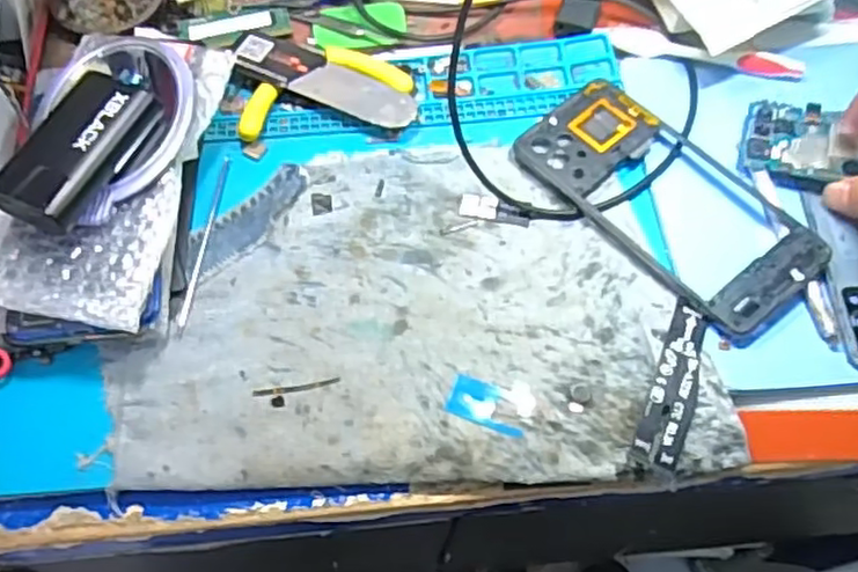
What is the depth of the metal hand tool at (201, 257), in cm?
40.0
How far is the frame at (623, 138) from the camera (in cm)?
39.5
